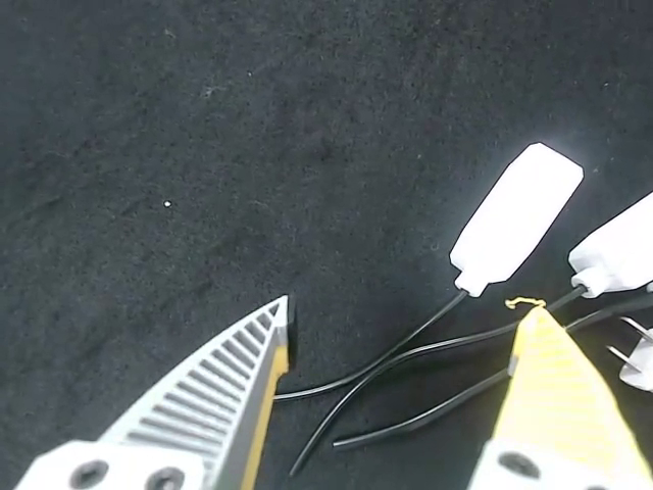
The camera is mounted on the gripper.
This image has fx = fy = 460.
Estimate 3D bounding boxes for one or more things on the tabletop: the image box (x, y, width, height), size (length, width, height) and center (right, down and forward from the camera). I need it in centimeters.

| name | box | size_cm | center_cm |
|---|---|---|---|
| white plastic connector | [450, 143, 134, 154] | [5.7, 2.3, 2.7] | [6.5, -0.8, 17.6] |

